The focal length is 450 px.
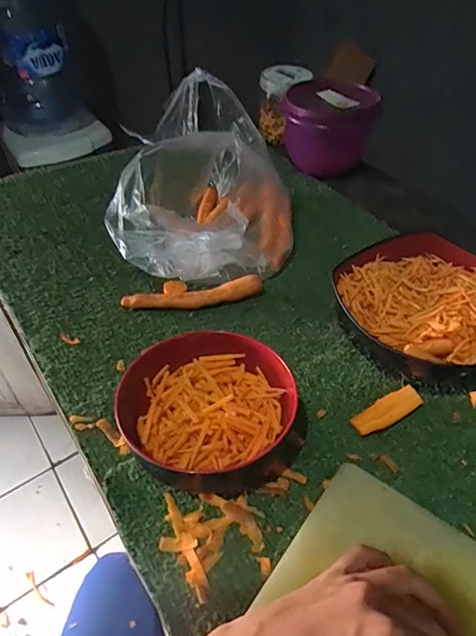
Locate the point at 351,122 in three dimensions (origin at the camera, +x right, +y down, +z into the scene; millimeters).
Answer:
(164, -281, 646)

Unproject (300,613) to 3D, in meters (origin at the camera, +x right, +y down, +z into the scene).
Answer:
(0.037, 0.174, 0.265)

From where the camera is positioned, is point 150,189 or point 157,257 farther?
point 150,189

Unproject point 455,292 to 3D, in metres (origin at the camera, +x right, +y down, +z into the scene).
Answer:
(0.221, -0.026, 0.458)

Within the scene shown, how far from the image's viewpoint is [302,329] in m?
0.505

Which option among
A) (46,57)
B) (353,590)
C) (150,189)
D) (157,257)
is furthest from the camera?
(46,57)

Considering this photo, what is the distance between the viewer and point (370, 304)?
45.6 centimetres

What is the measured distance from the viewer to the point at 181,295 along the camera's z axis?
0.512 meters

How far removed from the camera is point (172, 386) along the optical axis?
1.314ft

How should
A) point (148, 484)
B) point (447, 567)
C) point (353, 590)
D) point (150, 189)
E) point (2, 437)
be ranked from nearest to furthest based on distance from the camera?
point (353, 590)
point (447, 567)
point (148, 484)
point (150, 189)
point (2, 437)

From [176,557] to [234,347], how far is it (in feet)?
0.584

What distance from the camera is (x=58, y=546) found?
51.40 inches

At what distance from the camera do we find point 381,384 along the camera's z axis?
0.449 m

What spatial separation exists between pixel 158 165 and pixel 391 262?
292 millimetres

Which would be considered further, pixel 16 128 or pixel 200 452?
pixel 16 128

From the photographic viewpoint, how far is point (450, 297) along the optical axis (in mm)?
453

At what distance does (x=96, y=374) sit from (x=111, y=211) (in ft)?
0.605

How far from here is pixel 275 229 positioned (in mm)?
591

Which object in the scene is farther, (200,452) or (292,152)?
(292,152)

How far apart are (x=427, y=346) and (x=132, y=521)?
28.9 cm

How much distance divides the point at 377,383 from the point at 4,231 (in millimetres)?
527

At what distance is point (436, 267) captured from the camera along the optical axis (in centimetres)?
50.1

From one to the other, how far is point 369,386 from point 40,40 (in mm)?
1090
